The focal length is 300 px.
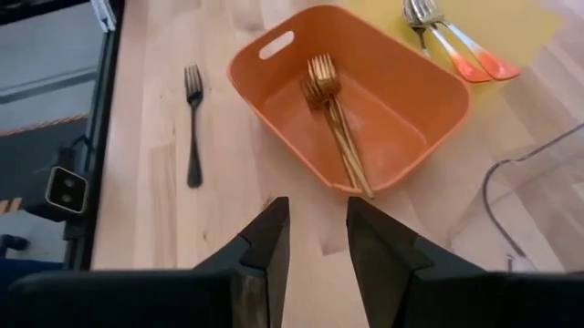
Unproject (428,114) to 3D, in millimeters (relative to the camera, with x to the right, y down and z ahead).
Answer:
(139, -52, 296)

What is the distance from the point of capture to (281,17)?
0.44m

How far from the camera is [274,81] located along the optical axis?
1.143ft

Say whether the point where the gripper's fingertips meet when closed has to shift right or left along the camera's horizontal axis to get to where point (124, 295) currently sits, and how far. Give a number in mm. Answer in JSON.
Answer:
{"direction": "left", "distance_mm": 30}

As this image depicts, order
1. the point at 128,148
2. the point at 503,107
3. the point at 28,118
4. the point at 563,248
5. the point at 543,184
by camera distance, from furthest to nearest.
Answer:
the point at 28,118 > the point at 128,148 > the point at 503,107 > the point at 543,184 > the point at 563,248

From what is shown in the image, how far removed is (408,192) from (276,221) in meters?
0.24

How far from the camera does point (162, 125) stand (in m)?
0.38

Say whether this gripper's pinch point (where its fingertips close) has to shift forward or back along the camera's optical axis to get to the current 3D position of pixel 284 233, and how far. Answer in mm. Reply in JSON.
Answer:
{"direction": "back", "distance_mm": 27}

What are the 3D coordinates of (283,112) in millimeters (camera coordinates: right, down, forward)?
(-8, -63, 352)

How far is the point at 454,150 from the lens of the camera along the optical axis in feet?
0.99

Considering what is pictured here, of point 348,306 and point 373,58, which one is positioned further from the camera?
point 373,58

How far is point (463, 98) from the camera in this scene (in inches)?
9.73

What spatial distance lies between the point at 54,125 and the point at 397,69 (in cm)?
190.7

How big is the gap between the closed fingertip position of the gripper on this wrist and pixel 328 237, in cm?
17.8

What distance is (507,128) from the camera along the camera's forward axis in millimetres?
305

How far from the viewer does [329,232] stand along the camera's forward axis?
280mm

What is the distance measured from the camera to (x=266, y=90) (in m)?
0.35

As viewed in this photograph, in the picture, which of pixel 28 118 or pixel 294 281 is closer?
pixel 294 281

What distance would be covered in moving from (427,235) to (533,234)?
0.285 feet

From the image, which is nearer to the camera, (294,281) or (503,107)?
(294,281)

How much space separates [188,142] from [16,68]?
2.33m

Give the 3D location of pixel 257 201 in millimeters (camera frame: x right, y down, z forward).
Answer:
(-33, 37, 305)

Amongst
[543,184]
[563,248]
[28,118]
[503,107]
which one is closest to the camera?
[563,248]

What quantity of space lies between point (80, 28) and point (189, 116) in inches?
88.61

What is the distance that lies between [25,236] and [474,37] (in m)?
1.77

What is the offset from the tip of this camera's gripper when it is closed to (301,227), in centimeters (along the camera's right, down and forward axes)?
(0.0, 4.1, 17.7)

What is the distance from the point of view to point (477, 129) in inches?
12.18
